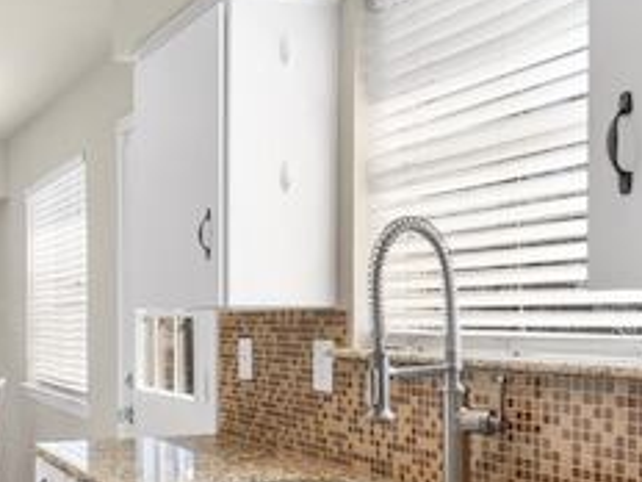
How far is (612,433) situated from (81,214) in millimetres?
3451

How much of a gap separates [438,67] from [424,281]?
0.48 metres

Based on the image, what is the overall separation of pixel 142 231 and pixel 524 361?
1.21 metres

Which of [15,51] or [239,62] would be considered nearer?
[239,62]

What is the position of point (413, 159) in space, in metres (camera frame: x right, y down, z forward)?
(0.20, -0.18, 2.20)

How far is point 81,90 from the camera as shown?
4499 millimetres

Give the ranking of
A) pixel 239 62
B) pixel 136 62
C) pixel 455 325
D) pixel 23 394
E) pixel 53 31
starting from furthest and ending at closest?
1. pixel 23 394
2. pixel 53 31
3. pixel 136 62
4. pixel 239 62
5. pixel 455 325

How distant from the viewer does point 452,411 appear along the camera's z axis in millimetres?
1775

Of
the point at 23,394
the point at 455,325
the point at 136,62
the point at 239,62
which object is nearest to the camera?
the point at 455,325

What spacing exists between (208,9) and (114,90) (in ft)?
6.18

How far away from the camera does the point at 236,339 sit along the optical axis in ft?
9.28

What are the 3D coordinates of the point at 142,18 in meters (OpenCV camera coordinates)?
(-0.53, -0.65, 2.64)

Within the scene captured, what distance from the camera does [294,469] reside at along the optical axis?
2185mm

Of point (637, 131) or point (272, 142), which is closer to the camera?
point (637, 131)

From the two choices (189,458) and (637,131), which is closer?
(637,131)

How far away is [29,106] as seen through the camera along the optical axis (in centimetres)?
500

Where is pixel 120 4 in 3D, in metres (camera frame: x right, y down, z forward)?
(-0.63, -0.74, 2.81)

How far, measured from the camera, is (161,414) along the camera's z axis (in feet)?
11.1

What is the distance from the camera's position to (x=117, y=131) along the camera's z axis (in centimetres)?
399

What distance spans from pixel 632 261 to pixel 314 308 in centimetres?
127

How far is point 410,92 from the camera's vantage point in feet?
7.34

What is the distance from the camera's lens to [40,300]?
5249mm

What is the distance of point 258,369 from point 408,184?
80 cm
